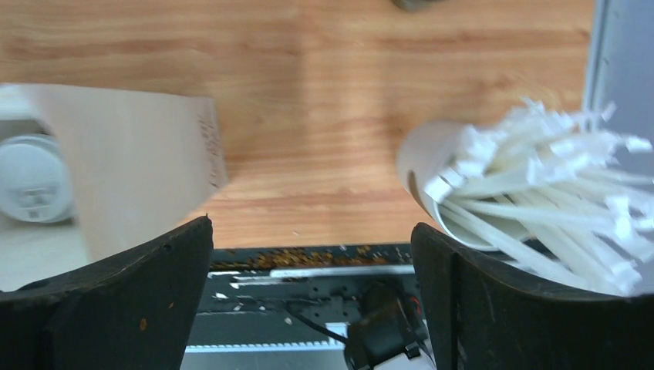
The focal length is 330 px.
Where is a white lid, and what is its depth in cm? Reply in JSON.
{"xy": [35, 179], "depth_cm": 31.6}
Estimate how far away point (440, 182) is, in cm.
22.4
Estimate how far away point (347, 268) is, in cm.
46.2
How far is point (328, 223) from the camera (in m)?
0.445
